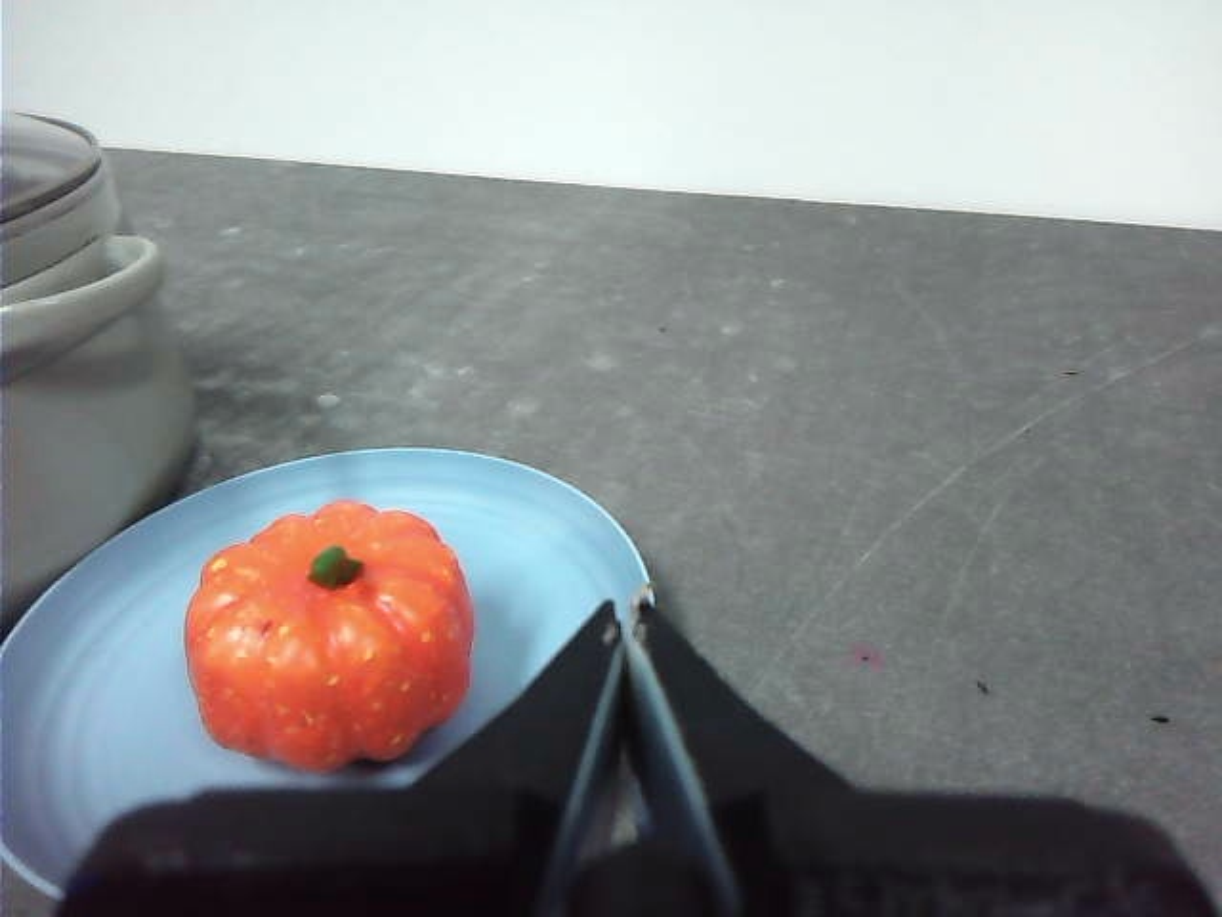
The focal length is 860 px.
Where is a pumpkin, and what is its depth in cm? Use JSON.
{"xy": [329, 621], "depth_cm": 22.9}
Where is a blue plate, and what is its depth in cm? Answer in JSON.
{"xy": [104, 736], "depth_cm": 26.1}
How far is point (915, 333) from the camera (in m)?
0.508
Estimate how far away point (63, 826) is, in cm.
23.2
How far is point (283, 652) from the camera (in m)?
0.223
